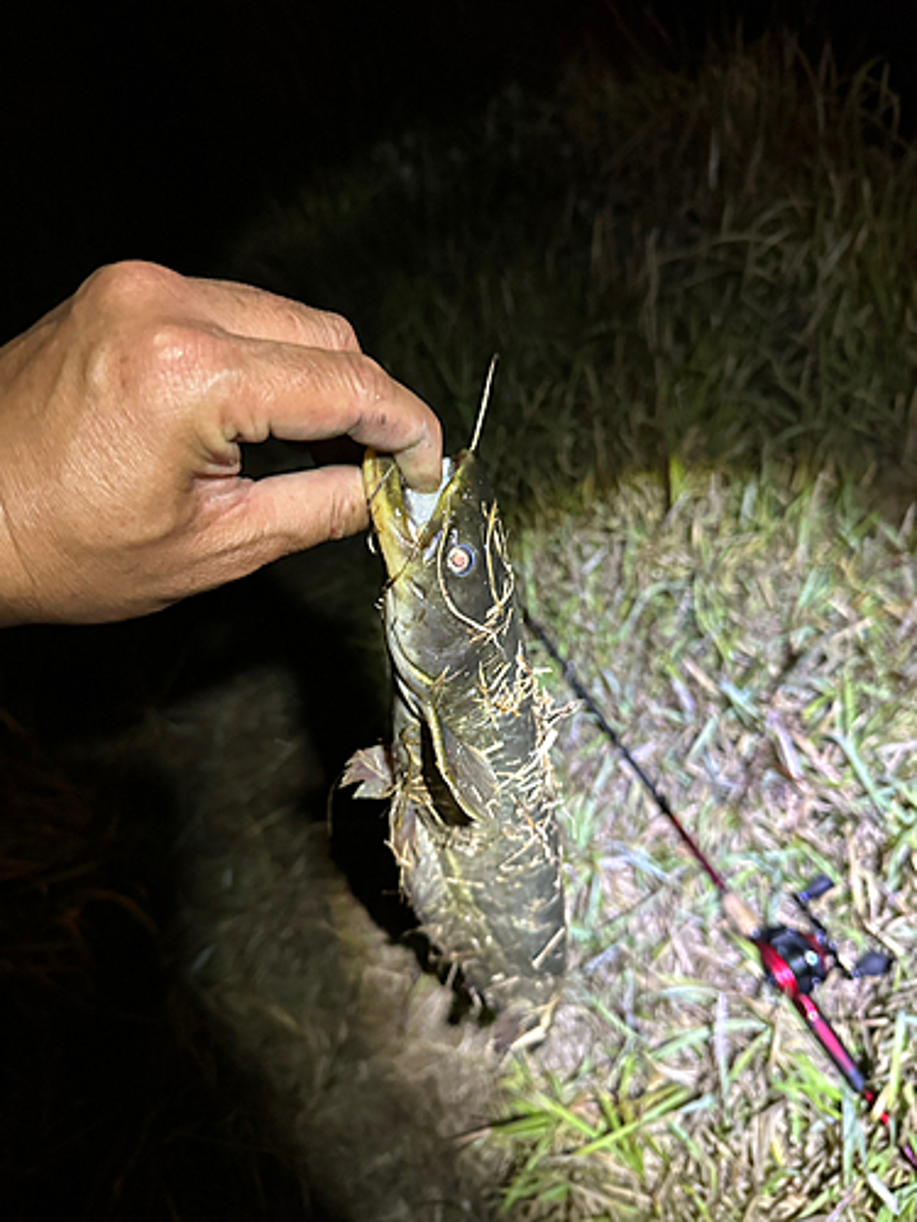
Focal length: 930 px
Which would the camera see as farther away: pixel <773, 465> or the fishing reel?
pixel <773, 465>
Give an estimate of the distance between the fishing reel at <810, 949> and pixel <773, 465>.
427 millimeters
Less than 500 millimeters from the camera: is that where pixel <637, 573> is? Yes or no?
no
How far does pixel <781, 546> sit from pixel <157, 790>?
634 millimeters
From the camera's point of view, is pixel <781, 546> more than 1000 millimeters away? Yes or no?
no
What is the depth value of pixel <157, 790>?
911 millimeters
